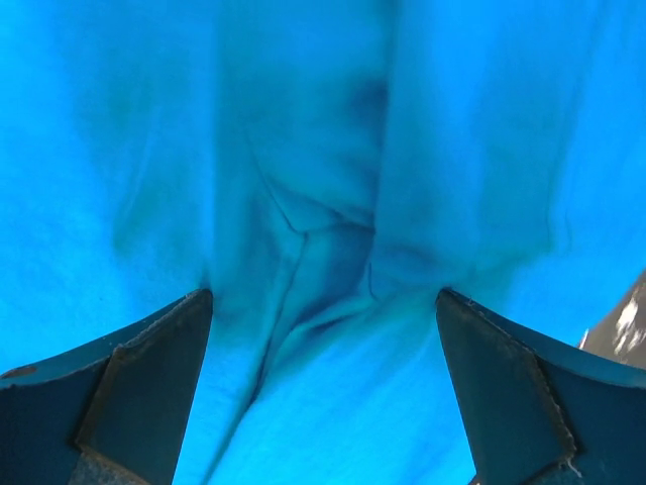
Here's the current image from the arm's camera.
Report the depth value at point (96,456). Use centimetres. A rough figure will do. About 8 centimetres
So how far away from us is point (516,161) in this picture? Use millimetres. About 132 millimetres
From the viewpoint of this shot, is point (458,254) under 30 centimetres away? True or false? True
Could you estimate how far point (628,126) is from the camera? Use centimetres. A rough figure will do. About 13 centimetres
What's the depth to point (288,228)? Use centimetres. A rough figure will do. About 14 centimetres
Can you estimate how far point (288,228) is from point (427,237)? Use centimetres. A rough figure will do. About 5 centimetres
